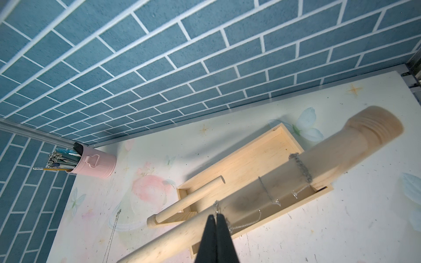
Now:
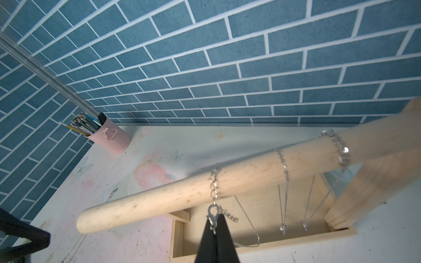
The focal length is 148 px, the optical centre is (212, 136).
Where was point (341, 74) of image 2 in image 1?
[297, 49]
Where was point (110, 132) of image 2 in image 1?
[92, 159]
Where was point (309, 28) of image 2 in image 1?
[260, 16]
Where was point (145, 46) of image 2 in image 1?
[101, 65]
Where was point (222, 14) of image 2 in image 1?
[174, 19]
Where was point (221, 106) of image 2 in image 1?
[196, 102]
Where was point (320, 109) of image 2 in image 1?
[285, 82]
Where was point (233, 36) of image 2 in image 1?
[191, 37]
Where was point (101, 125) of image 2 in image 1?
[81, 156]
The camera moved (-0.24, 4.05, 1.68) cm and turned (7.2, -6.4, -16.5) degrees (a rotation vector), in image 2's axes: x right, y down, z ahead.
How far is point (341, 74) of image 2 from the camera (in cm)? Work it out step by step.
Match in image 1: (297, 49)
Lens distortion: small, but non-square pixels can throw off triangulation
Depth ≈ 27.7 cm
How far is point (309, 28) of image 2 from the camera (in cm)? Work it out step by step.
Match in image 1: (260, 16)
Lens distortion: small, but non-square pixels can throw off triangulation
Depth ≈ 24.0 cm
